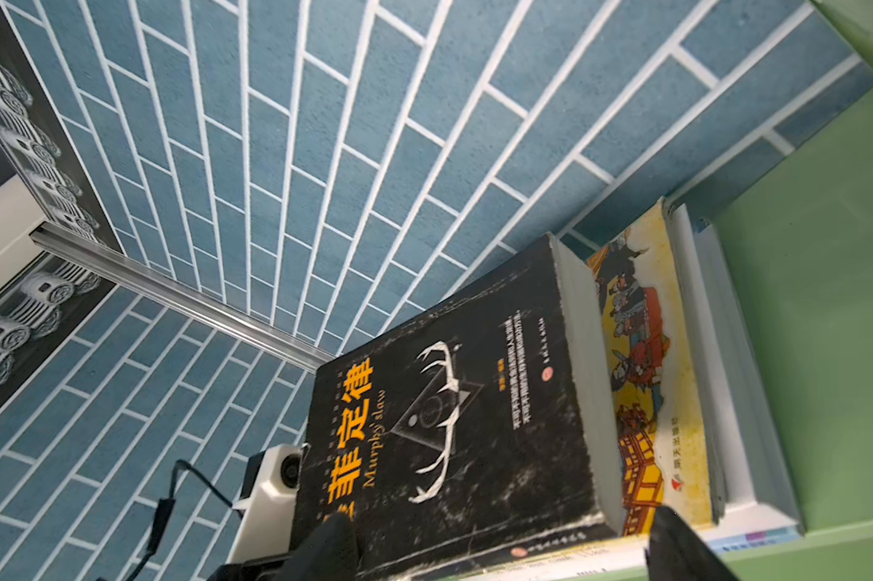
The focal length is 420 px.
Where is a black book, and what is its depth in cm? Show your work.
Location: (465, 450)
Endpoints: (421, 315), (478, 568)
Apparent size = sqrt((478 - 421)**2 + (568 - 315)**2) = 259 px
Physical size ~ 14.1 cm
Depth = focal length * physical size / apparent size = 420 * 14.1 / 259 = 22.9 cm
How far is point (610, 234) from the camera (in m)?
0.37
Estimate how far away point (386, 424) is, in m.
0.26
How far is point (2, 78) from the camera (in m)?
0.41
